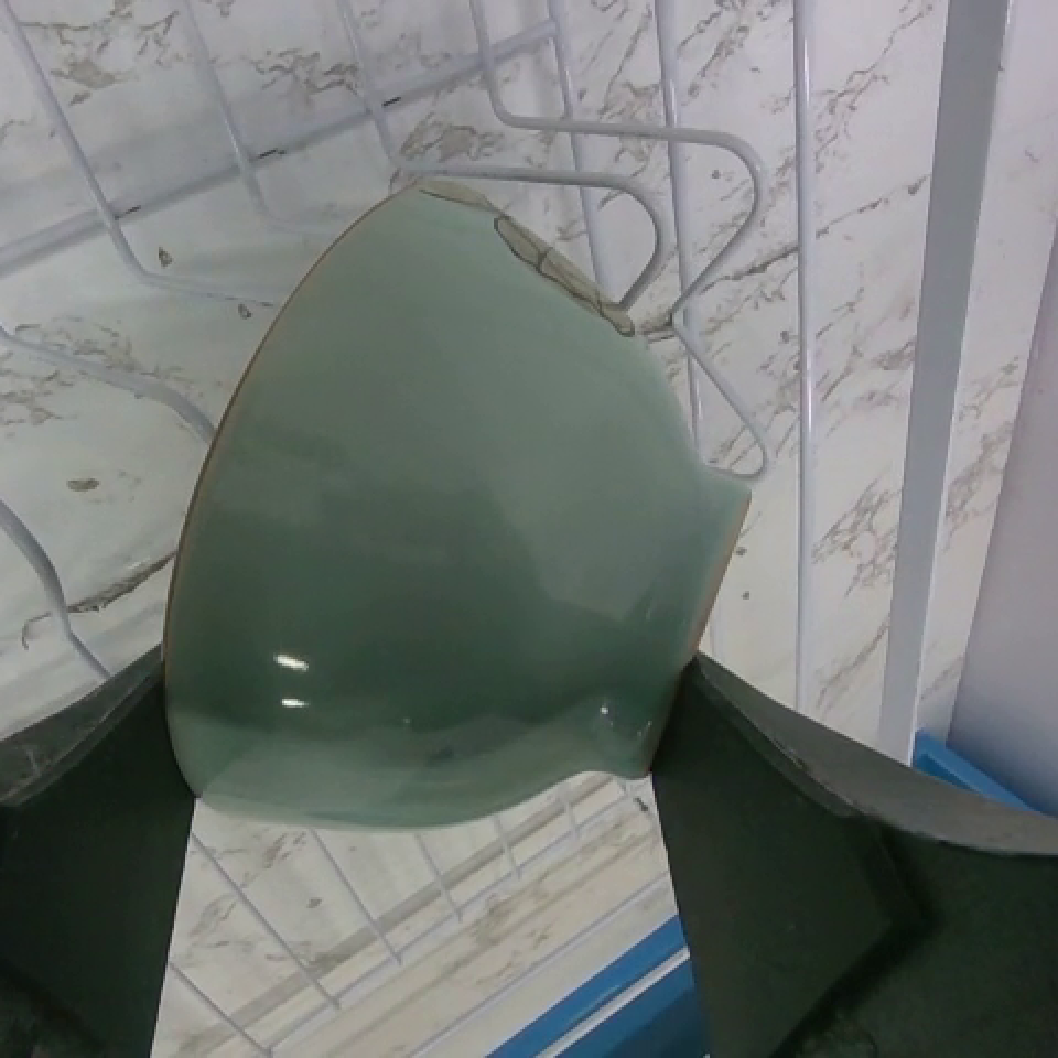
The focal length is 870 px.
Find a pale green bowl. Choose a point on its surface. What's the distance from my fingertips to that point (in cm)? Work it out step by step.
Where the fingertips would meet: pixel (425, 651), depth ≈ 14.9 cm
Pale green bowl: pixel (457, 541), depth ≈ 11.2 cm
Ahead = object depth − fingertip depth = 11.2 − 14.9 = -3.7 cm
Right of the fingertips ≈ 0.5 cm
Down from the fingertips ≈ -1.9 cm
Straight-line distance = √(ahead² + right² + down²) = √((-3.7)² + 0.5² + (-1.9)²) = 4.2 cm
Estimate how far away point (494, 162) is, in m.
0.23
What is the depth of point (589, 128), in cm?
23.4
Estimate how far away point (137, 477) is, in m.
0.22
